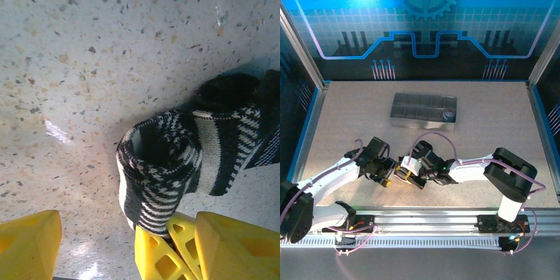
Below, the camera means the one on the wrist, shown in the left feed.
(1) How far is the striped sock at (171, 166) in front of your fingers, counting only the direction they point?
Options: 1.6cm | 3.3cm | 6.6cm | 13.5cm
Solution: 1.6cm
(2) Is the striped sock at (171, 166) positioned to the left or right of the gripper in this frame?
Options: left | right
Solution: right
